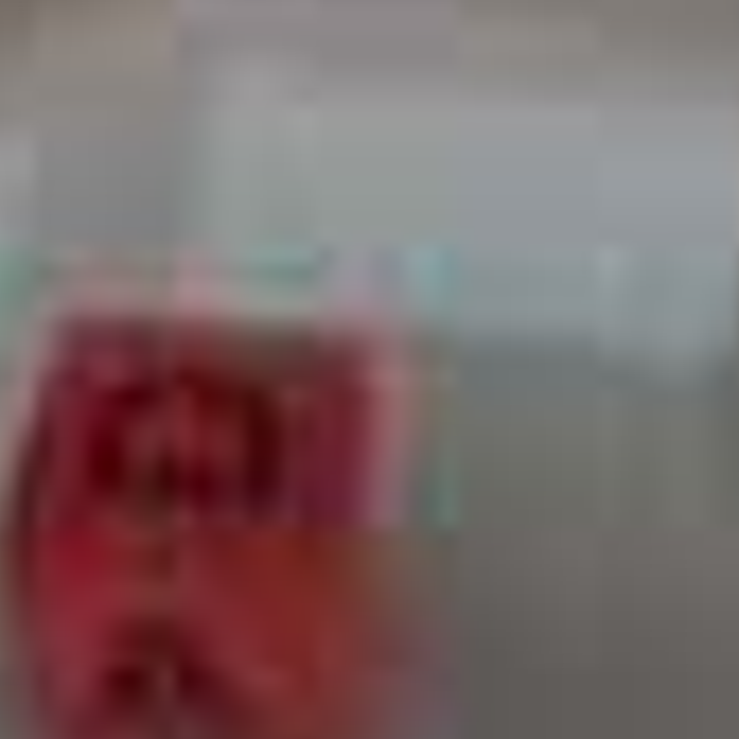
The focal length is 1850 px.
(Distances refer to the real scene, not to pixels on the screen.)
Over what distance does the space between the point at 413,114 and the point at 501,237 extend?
0.089 ft

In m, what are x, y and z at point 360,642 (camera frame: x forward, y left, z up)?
(0.208, 0.001, -0.031)

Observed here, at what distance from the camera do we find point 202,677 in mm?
181

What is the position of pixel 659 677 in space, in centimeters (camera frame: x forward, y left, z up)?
(20.7, -3.3, -3.5)

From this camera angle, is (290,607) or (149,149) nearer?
(290,607)

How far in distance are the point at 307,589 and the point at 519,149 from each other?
4.29 inches

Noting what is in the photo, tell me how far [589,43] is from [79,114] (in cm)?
7.6

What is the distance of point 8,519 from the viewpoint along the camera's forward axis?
0.172m

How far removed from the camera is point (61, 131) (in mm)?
260

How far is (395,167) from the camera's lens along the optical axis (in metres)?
0.258

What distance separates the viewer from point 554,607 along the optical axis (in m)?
0.212

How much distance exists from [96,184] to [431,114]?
0.049m

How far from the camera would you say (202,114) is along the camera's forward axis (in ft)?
0.864

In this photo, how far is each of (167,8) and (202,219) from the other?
0.147 ft

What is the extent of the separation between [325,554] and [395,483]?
0.054m

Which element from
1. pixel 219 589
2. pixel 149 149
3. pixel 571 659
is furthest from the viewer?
pixel 149 149

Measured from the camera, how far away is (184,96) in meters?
0.266

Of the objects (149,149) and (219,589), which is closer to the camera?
(219,589)

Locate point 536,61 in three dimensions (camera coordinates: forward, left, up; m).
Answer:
(0.273, -0.025, 0.045)

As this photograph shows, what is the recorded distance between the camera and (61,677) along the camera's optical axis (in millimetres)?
184

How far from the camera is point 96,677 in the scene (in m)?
0.183

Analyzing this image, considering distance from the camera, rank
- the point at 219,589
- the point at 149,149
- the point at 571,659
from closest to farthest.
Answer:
1. the point at 219,589
2. the point at 571,659
3. the point at 149,149

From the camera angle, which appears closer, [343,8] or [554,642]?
[554,642]
